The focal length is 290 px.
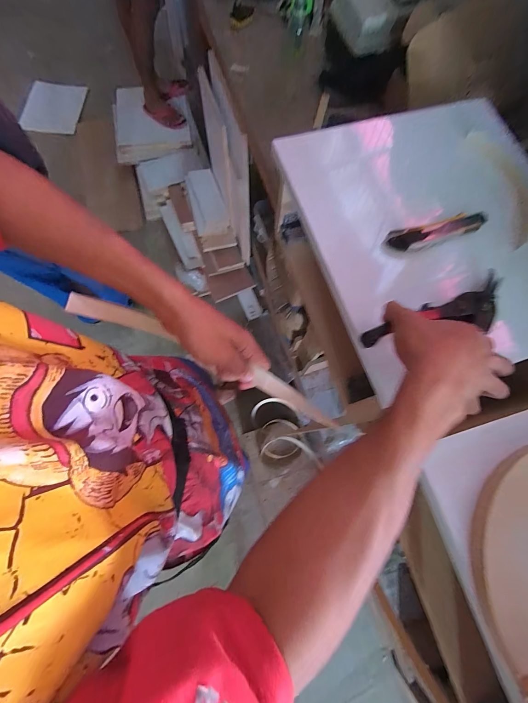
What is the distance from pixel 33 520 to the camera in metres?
0.167

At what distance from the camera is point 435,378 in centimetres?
23.7

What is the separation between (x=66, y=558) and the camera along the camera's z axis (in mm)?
170

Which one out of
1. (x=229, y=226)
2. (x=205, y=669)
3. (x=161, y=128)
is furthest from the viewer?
(x=161, y=128)

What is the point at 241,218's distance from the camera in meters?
1.391

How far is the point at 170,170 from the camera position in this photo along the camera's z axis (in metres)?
1.578

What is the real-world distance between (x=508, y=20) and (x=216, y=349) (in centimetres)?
96.6

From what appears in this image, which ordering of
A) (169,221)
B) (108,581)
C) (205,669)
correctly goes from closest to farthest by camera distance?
(205,669) < (108,581) < (169,221)

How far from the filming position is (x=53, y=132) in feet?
6.120

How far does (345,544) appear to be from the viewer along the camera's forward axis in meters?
0.199

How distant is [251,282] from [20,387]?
141.6 centimetres

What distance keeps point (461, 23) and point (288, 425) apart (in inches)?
47.48

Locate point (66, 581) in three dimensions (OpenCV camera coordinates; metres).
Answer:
(-0.111, 0.130, 0.161)

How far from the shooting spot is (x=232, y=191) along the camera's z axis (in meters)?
1.332

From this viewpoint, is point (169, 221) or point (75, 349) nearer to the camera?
point (75, 349)

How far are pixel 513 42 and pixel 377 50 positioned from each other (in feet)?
0.997

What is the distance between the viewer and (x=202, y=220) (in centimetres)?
150.2

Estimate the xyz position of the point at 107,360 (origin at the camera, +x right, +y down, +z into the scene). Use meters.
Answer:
(-0.176, 0.010, 0.322)

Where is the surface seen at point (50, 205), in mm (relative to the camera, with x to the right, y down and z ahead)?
(-206, -141, 276)

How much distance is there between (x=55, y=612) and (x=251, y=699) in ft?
0.392

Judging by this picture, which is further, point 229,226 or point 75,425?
point 229,226

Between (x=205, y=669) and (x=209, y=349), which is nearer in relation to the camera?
(x=205, y=669)

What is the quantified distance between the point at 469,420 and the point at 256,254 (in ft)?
4.573
